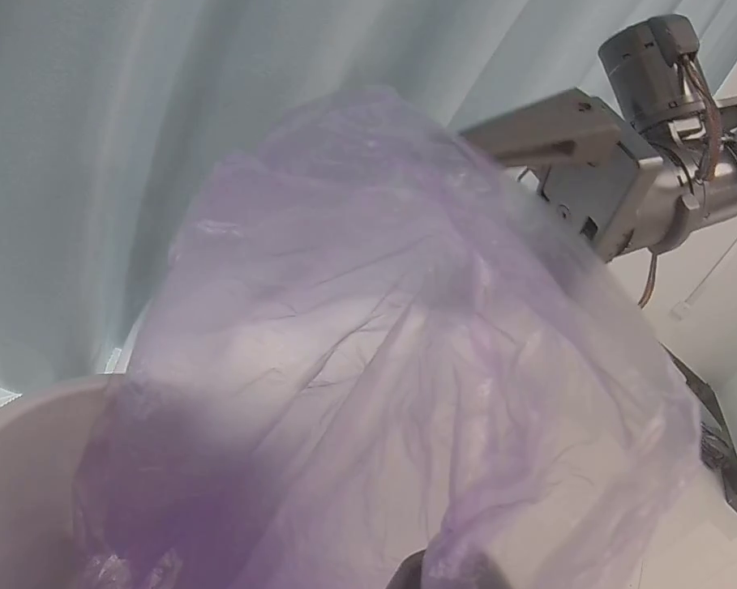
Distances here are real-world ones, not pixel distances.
the point at (693, 297) / the point at (709, 586) distance: 172.6 cm.
the point at (280, 3) / the point at (200, 166) distance: 15.9 cm.
the point at (670, 318) / the point at (60, 414) distance: 252.2 cm.
relative depth the point at (670, 318) wrt the point at (280, 3): 162.2 cm.
deeper of the point at (709, 586) and the point at (147, 125): The point at (709, 586).
